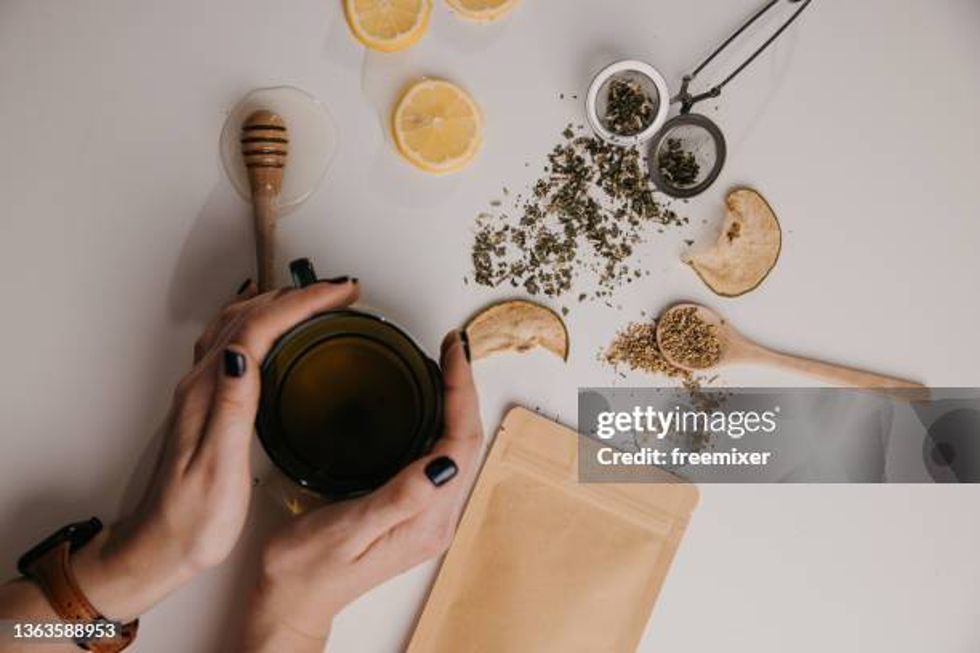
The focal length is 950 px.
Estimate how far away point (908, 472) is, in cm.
62.9
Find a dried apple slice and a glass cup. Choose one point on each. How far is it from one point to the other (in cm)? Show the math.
Dried apple slice: at (740, 247), depth ≈ 60.3 cm
Glass cup: at (346, 400), depth ≈ 50.8 cm
Gap across the image ≈ 25.3 cm
Depth gap = 60.3 - 50.8 = 9.5 cm
Straight-line distance = √(gap across the image² + depth gap²) = √(25.3² + 9.5²) = 27.0 cm
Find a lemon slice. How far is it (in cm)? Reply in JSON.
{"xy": [437, 127], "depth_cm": 58.2}
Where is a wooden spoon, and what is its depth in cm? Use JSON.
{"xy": [785, 362], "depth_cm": 60.7}
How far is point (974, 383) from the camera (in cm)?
63.8
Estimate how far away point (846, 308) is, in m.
0.625
